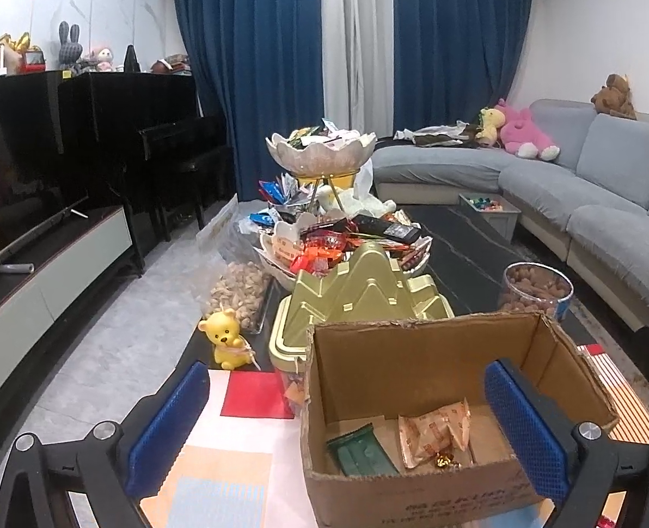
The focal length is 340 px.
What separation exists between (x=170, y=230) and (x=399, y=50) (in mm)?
2153

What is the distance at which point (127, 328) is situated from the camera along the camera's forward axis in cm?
120.9

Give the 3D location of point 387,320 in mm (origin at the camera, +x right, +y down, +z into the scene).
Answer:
(61, 55, 318)

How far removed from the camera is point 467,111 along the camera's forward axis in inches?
91.72

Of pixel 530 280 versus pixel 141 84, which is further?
pixel 141 84

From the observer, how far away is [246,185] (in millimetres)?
2597

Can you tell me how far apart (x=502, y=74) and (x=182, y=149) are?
248.8 cm

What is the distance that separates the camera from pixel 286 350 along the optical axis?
0.330 metres

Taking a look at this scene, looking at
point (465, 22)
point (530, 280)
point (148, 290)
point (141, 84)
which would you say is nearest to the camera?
point (530, 280)

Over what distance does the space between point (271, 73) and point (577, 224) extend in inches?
87.57

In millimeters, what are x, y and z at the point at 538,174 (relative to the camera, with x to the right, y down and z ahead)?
(1131, -484, 1476)

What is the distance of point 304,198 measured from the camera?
0.918 metres

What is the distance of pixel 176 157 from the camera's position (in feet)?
5.729

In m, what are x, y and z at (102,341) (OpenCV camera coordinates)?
(-0.917, 0.312, 1.128)

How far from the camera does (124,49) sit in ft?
5.521

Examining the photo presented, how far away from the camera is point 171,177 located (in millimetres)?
1800

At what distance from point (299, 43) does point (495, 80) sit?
5.197 feet

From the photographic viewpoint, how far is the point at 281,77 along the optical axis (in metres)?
2.212

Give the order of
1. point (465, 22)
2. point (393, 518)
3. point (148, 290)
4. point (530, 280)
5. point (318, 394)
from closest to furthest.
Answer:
1. point (393, 518)
2. point (318, 394)
3. point (530, 280)
4. point (148, 290)
5. point (465, 22)

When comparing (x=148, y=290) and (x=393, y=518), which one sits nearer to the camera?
(x=393, y=518)

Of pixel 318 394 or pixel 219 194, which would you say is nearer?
pixel 318 394

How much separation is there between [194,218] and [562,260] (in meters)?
2.347

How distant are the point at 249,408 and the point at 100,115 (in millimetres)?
1678
